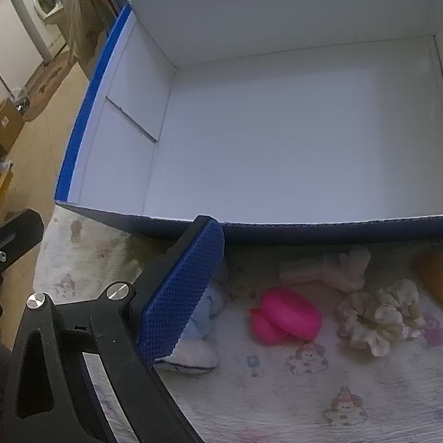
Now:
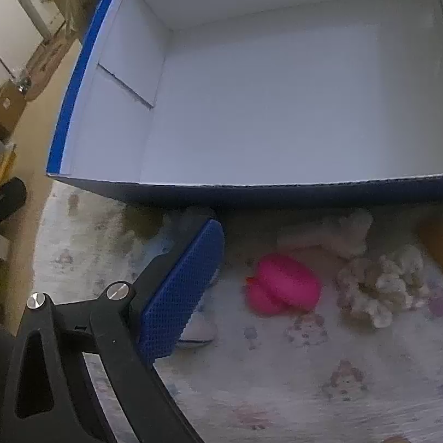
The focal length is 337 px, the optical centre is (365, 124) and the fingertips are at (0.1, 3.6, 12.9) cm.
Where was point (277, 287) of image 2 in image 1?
[279, 318]
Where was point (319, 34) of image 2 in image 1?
[319, 77]
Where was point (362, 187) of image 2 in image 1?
[362, 226]
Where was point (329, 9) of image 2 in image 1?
[329, 52]
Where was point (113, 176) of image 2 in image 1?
[120, 209]
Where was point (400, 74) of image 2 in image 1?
[396, 117]
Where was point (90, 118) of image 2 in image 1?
[98, 151]
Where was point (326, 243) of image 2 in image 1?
[327, 278]
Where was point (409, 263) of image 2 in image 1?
[406, 296]
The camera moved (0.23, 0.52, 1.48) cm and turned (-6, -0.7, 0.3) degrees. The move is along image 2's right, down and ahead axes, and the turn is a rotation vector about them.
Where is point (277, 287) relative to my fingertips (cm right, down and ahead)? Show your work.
Same point in image 1: (279, 318)
Lens distortion: too large to triangulate
Depth by eye ≈ 19.4 cm
Right of the camera ≈ -5.6 cm
Down from the camera ≈ 10.5 cm
From the fingertips = (right, down, depth) − fingertips = (-5.6, 10.5, 19.4) − (0.1, 3.6, 12.9) = (-5.7, 6.9, 6.5) cm
Would closing now pinch that exact spot? no
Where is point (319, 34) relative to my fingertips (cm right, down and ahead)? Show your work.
Same point in image 1: (319, 77)
Lens distortion: small
Without the rotation = (319, 77) rotated by (6, 0.7, -0.3) degrees = (322, 41)
Parallax in y = 41 − 34 = 7 px, too small to triangulate
Depth by eye ≈ 33.0 cm
Right of the camera ≈ -4.6 cm
Down from the camera ≈ -9.1 cm
From the fingertips = (right, down, depth) − fingertips = (-4.6, -9.1, 33.0) − (0.1, 3.6, 12.9) = (-4.7, -12.7, 20.1) cm
Would closing now pinch that exact spot? no
